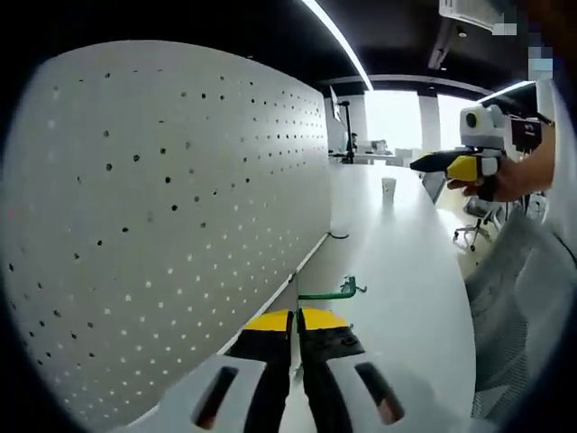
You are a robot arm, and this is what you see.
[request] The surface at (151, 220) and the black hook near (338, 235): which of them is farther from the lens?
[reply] Looks like the black hook near (338, 235).
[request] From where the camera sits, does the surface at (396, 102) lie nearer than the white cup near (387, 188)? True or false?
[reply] False.
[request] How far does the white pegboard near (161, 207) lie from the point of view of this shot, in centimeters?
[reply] It's 13.6 centimeters away.
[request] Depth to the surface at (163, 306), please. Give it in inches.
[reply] 5.5 inches or so.
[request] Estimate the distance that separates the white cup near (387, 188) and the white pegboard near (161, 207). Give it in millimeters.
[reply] My estimate is 819 millimeters.
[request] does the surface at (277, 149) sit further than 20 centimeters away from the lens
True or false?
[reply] True.
